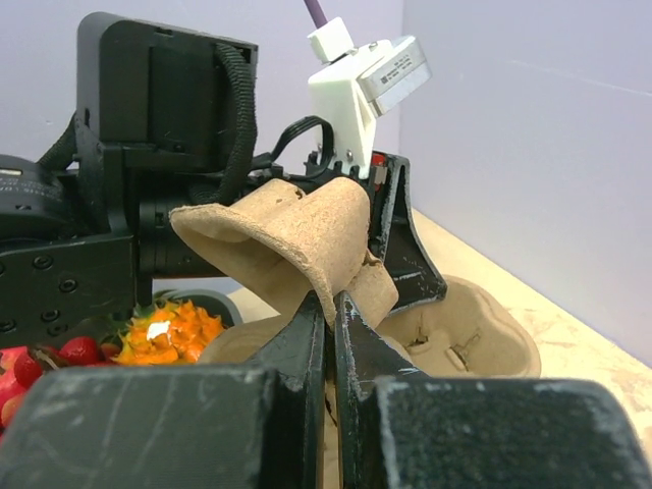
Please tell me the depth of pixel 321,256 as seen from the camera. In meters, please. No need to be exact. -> The camera is 0.12 meters from pixel 321,256.
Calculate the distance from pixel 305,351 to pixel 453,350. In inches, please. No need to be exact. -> It's about 9 inches.
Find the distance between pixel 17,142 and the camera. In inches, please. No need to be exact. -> About 14 inches.
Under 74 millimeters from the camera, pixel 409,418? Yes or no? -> yes
